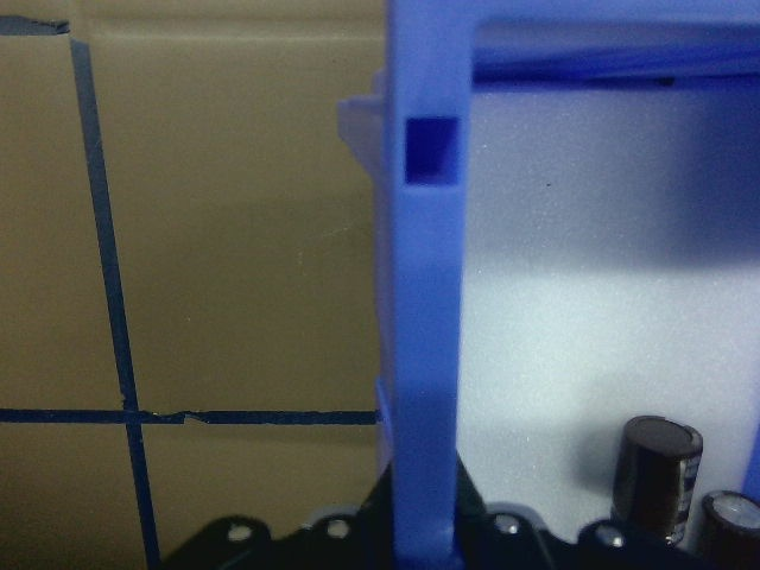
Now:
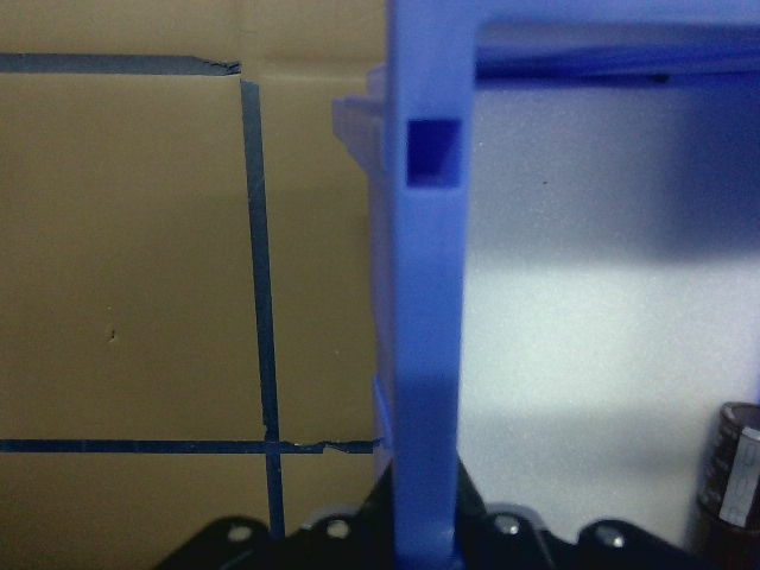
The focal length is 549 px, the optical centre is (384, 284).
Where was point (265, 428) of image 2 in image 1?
[123, 397]
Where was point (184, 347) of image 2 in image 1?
[35, 313]
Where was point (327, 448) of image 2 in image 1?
[187, 418]
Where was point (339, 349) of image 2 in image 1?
[190, 316]
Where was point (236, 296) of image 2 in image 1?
[82, 261]
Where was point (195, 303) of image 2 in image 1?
[42, 268]
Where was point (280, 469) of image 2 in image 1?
[142, 439]
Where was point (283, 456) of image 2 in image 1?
[143, 426]
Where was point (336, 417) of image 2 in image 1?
[193, 386]
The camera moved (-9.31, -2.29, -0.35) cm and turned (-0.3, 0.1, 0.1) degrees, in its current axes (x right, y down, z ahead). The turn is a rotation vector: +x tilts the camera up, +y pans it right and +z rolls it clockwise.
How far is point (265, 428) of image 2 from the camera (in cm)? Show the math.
In image 1: (123, 397)
Lens distortion: small
Corrected for the turn = (123, 397) rotated by (0.3, -0.1, -0.1) degrees = (122, 395)
Parallax in x = 122 − 265 = -143 px
Pixels from centre = 122 − 384 = -262 px
Depth = (focal length × move right − pixels from centre × move ahead) / parallax = (549 × (-9.31) − (-262) × (-0.35)) / (-143) = (-5111.19 − 91.7) / (-143) = -5202.89 / (-143) = 36.4 cm
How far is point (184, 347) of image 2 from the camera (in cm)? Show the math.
In image 1: (35, 313)
Lens distortion: small
Corrected for the turn = (35, 313) rotated by (0.3, -0.1, -0.1) degrees = (34, 311)
Parallax in x = 34 − 184 = -150 px
Pixels from centre = 34 − 384 = -350 px
Depth = (focal length × move right − pixels from centre × move ahead) / parallax = (549 × (-9.31) − (-350) × (-0.35)) / (-150) = (-5111.19 − 122.5) / (-150) = -5233.69 / (-150) = 34.9 cm
